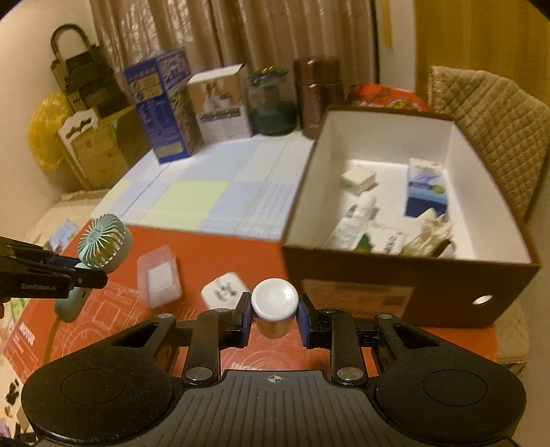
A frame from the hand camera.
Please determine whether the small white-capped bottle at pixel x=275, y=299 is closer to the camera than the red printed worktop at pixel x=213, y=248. Yep
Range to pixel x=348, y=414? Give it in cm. 4.3 cm
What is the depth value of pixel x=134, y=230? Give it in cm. 45.6 cm
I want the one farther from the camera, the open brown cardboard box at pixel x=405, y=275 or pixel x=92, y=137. Pixel x=92, y=137
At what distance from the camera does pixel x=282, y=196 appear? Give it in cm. 44.4 cm
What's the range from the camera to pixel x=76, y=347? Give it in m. 0.282 m
